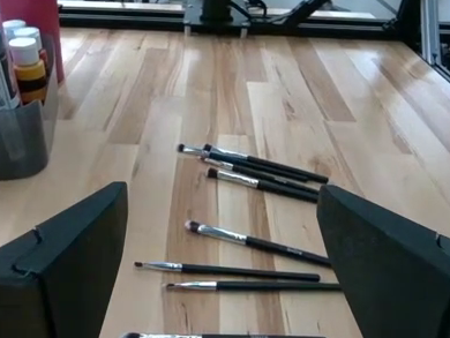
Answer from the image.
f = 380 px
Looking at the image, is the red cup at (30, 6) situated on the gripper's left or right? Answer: Left!
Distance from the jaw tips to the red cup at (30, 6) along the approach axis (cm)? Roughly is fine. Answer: Still 39 cm.
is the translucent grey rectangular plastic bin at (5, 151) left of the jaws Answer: Yes.
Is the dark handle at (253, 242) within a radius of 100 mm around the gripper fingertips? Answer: No.
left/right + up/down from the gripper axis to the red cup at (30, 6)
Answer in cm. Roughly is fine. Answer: Move the gripper 21 cm left and 6 cm up.
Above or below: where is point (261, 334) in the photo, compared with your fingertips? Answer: In the photo, point (261, 334) is below the fingertips.
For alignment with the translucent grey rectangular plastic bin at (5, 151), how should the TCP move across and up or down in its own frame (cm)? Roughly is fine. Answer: Shift 18 cm left and 7 cm down.
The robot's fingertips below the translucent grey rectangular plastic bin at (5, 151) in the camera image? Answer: Yes.
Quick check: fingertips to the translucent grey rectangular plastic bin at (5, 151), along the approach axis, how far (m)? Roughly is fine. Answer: 0.23 m more.
